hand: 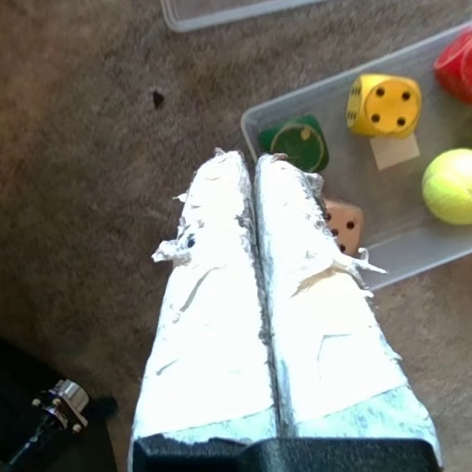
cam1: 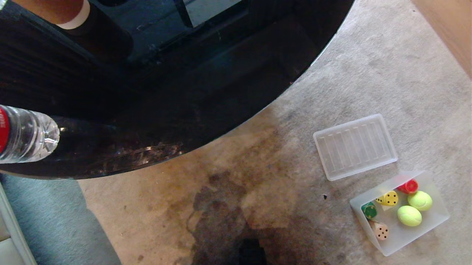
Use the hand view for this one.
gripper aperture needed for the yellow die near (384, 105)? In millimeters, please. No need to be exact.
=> 59 mm
